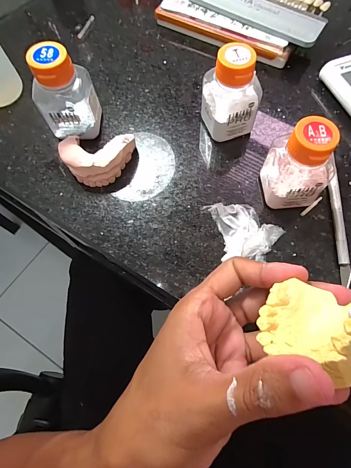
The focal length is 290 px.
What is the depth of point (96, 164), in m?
0.23
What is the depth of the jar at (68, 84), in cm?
24.0
